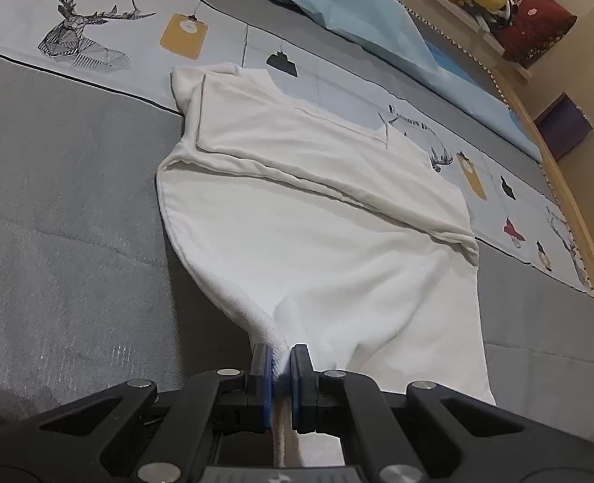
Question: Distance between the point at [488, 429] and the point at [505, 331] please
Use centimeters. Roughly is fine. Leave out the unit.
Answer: 58

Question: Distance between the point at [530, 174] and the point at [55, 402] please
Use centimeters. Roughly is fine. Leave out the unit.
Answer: 126

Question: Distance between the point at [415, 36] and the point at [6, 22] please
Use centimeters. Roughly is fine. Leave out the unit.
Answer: 88

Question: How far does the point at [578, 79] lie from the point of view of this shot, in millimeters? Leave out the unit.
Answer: 1430

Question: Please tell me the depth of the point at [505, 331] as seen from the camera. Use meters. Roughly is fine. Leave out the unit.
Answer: 0.57

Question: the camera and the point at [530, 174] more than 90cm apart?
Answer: Yep

